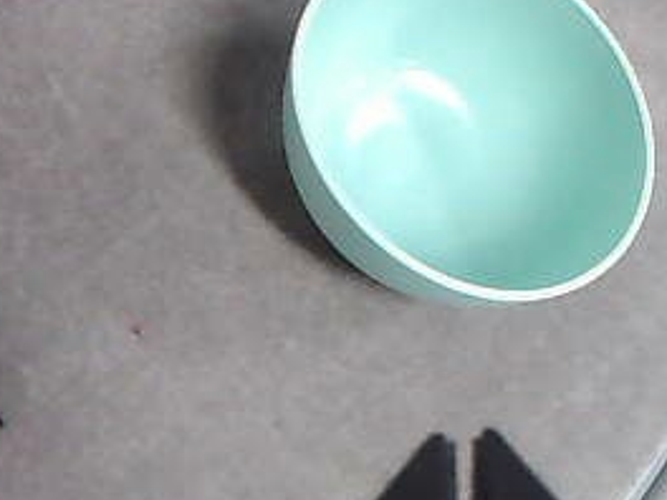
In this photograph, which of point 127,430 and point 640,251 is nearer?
point 127,430

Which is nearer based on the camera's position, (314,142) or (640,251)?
(314,142)

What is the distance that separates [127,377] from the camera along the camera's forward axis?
332mm

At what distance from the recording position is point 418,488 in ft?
0.355

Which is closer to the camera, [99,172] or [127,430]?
[127,430]

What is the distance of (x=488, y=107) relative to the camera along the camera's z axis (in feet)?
1.300

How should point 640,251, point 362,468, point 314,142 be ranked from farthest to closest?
point 640,251
point 362,468
point 314,142

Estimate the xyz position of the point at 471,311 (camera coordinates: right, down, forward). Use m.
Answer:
(0.046, 0.021, 0.380)

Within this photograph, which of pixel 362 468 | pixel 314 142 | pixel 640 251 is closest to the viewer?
pixel 314 142

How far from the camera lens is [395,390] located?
36.0cm

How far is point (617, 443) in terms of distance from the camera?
1.252 ft

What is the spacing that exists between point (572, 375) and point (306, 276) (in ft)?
0.322

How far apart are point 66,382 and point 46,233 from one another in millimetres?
43

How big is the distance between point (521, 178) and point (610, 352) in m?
0.068

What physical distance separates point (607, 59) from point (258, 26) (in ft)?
0.384

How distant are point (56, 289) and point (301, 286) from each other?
0.072m

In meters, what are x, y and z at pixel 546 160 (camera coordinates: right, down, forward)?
(0.073, -0.031, 0.389)

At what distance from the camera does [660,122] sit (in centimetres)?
43.8

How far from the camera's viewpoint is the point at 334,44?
1.178ft

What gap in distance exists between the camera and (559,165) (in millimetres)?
386

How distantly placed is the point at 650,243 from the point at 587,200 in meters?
0.055

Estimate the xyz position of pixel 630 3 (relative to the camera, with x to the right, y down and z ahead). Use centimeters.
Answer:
(12.0, -10.0, 45.3)

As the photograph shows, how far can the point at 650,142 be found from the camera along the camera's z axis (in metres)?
0.364
